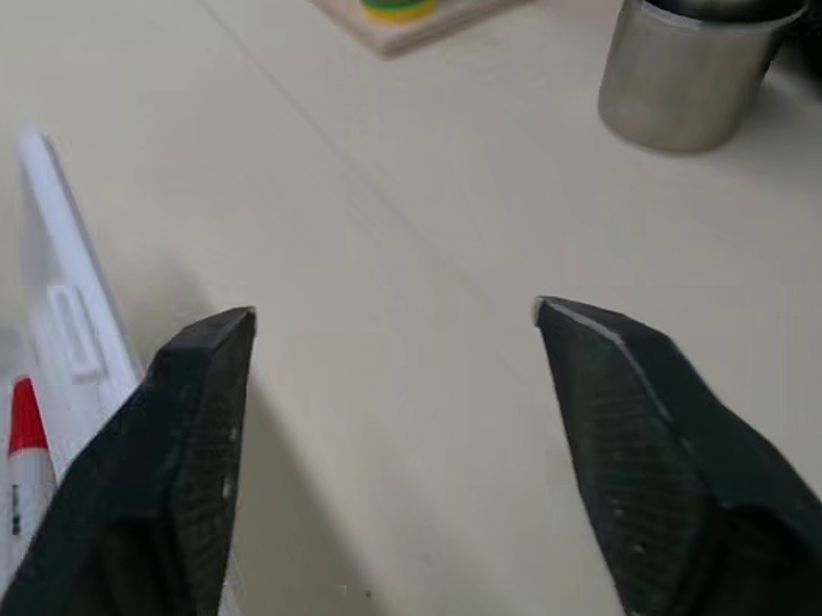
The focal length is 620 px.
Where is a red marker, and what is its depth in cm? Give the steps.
Location: (31, 474)
Opposite edges: (10, 474), (53, 473)
Size in pixels = √((53 - 10)² + (474 - 473)²) = 43 px
Real size ≈ 1.5 cm
Distance = focal length × real size / size in pixels = 620 × 1.5 / 43 = 21.6 cm
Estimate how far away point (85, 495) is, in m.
0.062
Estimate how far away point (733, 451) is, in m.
0.062
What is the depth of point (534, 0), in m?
0.420
